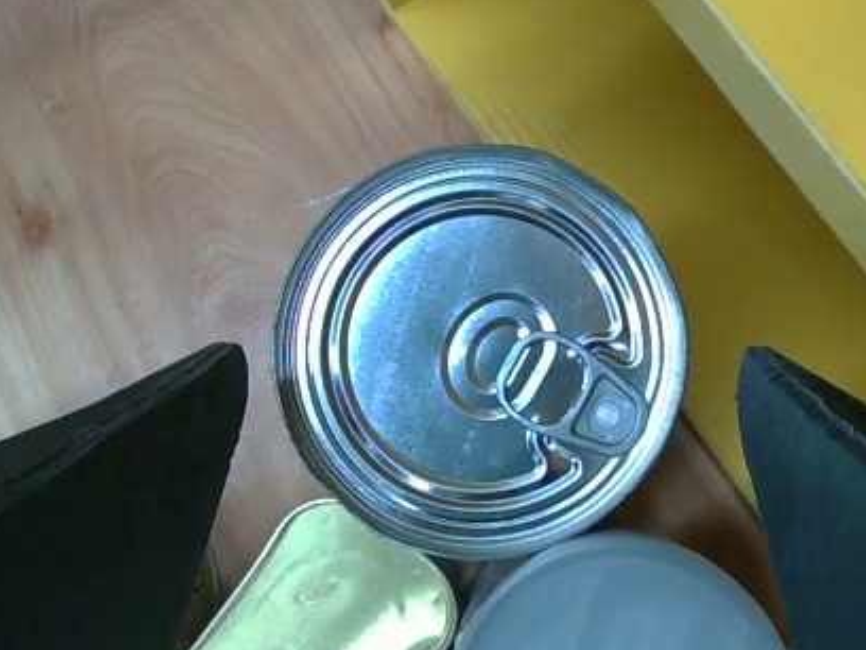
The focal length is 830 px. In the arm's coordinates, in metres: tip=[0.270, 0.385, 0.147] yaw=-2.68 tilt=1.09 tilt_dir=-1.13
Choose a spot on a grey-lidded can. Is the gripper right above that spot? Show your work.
Grey-lidded can: pixel (480, 326)
Spot straight below the gripper: (489, 375)
Gap right in the image ≈ -0.002 m
Gap up in the image ≈ 0.010 m
Image right, in the arm's axes = (cos(yaw), sin(yaw)) = (cos(-2.68), sin(-2.68)) = (-0.895, -0.445)
Image up, in the arm's axes = (-sin(yaw), cos(yaw)) = (0.445, -0.895)
Move = gap right × image right + gap up × image up = -0.002 × (-0.895, -0.445) + 0.010 × (0.445, -0.895) = (0.006, -0.008) m
New position = tip + move = (0.270, 0.385) + (0.006, -0.008) = (0.276, 0.377) m
Length of the move = √(0.006² + (-0.008)²) = 0.010 m
Lined up (within 0.02 m)? 0.010 < 0.02, so yes
